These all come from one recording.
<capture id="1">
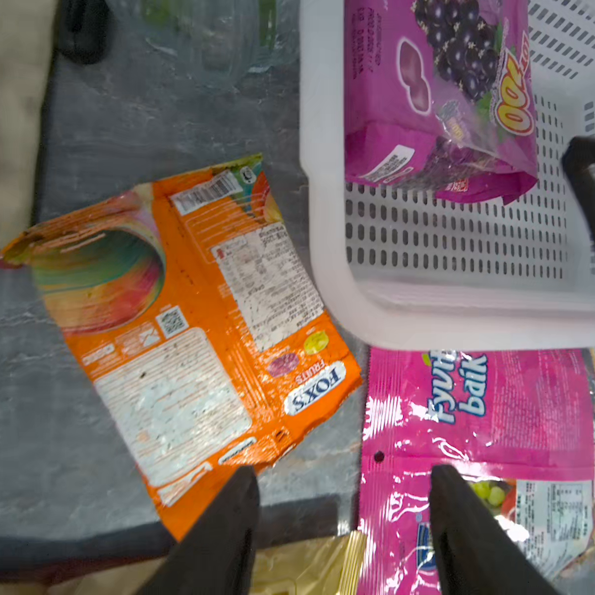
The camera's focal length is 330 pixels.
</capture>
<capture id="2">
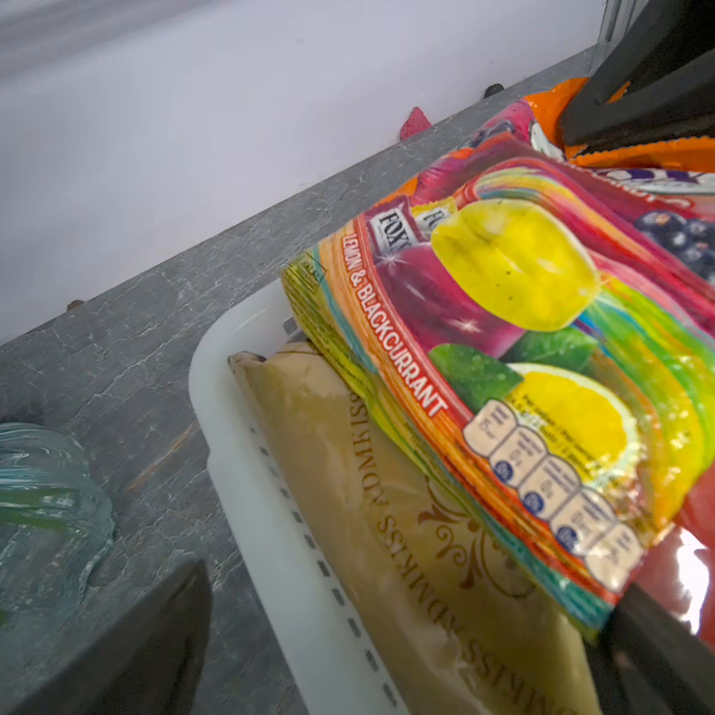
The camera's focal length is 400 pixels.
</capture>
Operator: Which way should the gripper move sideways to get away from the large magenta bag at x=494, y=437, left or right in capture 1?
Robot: left
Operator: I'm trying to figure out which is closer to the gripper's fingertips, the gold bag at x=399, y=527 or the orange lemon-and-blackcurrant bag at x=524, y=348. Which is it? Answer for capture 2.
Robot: gold bag
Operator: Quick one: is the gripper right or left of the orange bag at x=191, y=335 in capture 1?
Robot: right
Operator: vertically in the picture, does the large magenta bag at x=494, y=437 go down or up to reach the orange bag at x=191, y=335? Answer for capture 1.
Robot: up
